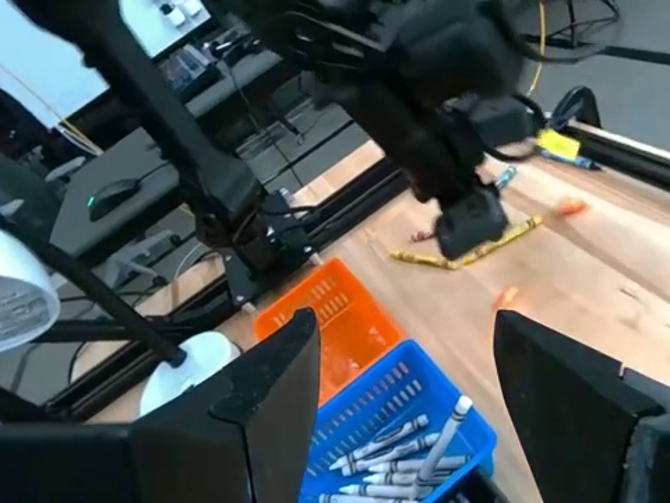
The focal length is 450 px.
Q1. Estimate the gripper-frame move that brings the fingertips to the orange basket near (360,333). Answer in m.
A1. left 0.022 / down 0.187 / forward 0.313

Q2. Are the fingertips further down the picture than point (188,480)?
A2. no

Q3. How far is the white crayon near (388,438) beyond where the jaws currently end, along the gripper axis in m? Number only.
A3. 0.195

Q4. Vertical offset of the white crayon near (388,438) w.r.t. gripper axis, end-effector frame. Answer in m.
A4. down 0.215

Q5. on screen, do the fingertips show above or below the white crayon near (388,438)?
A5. above

